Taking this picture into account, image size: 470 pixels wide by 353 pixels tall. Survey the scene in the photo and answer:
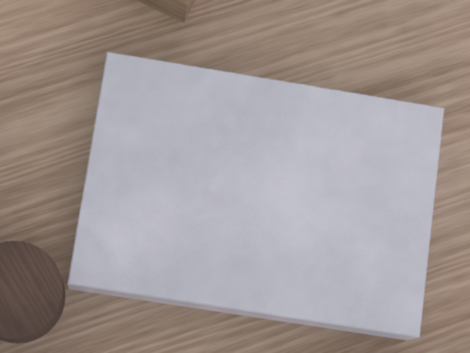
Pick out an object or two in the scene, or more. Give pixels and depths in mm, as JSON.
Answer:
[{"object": "box", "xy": [258, 198], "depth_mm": 708}]

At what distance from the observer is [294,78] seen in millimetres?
757

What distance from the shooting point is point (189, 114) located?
713 mm

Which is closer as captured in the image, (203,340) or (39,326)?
(39,326)

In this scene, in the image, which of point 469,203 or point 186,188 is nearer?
point 186,188

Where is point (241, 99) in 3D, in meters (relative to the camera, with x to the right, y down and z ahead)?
(0.004, -0.047, 0.719)

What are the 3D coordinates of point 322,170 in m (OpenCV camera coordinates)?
(0.053, -0.004, 0.715)

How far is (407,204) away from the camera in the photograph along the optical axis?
0.717 metres

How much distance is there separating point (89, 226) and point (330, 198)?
14.5cm

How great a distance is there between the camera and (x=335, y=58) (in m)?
0.762

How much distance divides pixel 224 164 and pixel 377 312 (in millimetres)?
127

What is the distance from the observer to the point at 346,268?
0.705 m

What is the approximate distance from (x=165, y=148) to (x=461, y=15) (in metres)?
0.221

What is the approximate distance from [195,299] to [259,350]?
0.192 ft

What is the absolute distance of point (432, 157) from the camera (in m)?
0.724

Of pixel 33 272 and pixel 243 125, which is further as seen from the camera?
pixel 243 125

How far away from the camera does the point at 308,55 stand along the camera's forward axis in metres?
0.761

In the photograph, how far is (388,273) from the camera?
70.7 centimetres
